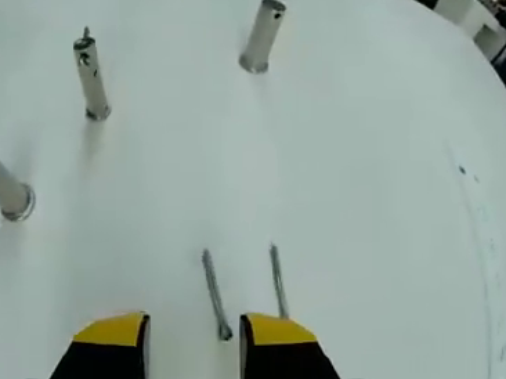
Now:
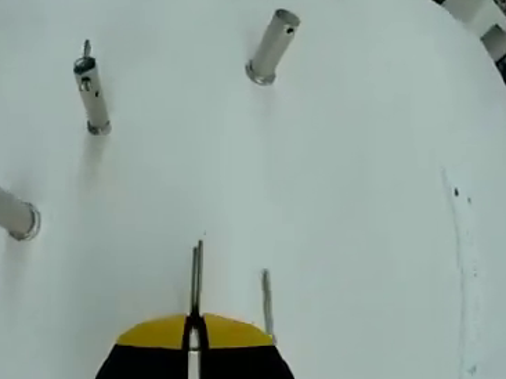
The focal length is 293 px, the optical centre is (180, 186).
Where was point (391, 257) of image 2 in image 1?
[402, 236]
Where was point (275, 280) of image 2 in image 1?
[284, 258]
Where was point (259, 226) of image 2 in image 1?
[261, 203]
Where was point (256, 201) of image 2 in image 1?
[257, 179]
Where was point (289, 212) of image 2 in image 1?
[292, 189]
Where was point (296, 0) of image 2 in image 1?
[286, 2]
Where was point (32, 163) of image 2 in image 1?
[30, 148]
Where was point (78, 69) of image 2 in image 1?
[77, 47]
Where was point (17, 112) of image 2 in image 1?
[17, 103]
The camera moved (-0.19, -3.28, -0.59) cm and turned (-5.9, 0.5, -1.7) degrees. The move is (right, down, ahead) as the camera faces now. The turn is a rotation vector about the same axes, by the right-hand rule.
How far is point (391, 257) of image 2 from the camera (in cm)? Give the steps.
Same point in image 1: (402, 236)
Lens distortion: too large to triangulate
Depth ≈ 18.9 cm
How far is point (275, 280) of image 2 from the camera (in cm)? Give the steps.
Same point in image 1: (284, 258)
Lens distortion: too large to triangulate
Depth ≈ 17.7 cm
